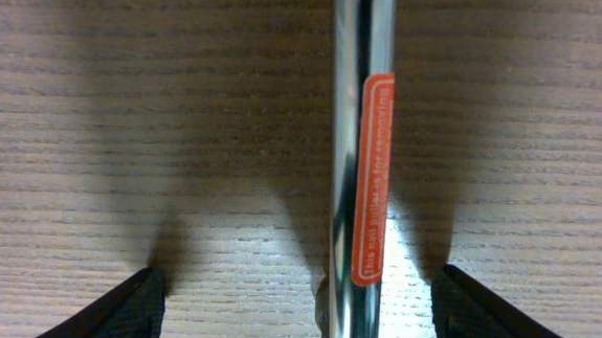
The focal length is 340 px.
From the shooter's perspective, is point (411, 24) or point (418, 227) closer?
point (411, 24)

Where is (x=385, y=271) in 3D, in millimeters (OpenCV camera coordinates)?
(25, 30, 98)

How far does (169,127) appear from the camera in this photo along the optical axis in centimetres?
8.1

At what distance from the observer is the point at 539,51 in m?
0.071

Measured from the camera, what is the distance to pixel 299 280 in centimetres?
10.1

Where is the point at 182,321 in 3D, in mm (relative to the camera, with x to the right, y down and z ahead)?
(-38, 49, 110)

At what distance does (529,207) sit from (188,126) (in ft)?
0.294

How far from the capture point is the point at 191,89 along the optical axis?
7.7 cm

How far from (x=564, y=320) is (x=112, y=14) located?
0.495ft

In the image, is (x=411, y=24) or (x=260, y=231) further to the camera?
(x=260, y=231)

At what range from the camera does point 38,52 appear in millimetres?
75

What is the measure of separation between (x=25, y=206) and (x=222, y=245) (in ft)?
0.174

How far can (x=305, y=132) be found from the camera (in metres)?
0.080

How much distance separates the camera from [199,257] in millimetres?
98

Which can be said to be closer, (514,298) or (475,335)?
(475,335)

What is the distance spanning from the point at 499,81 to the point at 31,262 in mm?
134

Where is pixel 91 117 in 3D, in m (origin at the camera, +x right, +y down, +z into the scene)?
(-0.049, -0.012, 0.081)

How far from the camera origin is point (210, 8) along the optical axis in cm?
6.9

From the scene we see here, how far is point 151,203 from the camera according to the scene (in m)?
0.091

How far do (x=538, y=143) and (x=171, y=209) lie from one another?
0.094 m

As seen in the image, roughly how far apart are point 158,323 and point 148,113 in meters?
0.056
